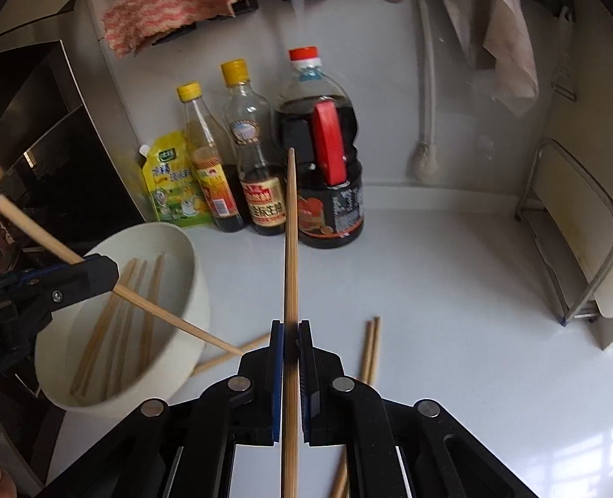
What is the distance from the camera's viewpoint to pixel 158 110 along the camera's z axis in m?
0.37

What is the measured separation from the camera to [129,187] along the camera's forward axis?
0.40m

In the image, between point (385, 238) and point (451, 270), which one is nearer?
point (451, 270)

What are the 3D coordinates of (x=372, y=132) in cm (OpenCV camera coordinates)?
(9.6, -17.0, 36.4)

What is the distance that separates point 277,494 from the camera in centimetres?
17.1

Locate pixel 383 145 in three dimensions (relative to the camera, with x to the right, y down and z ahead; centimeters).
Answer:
(11.5, -15.4, 37.5)

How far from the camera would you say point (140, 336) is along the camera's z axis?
0.944 feet

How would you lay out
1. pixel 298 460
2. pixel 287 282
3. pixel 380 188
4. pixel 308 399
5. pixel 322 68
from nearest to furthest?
pixel 308 399 < pixel 287 282 < pixel 298 460 < pixel 322 68 < pixel 380 188

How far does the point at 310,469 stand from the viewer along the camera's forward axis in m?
0.19

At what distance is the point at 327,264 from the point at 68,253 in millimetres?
306

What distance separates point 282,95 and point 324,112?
61 millimetres

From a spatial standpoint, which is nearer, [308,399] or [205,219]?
[308,399]

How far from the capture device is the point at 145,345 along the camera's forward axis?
27.6 cm

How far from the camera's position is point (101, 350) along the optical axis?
27.4 cm

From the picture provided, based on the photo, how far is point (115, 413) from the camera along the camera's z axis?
7.17 inches

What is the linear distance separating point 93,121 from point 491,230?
65.4 centimetres

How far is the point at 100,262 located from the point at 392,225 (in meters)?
0.38

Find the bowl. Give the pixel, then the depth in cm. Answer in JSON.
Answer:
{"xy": [194, 285], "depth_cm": 25.9}

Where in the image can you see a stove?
(47,151)
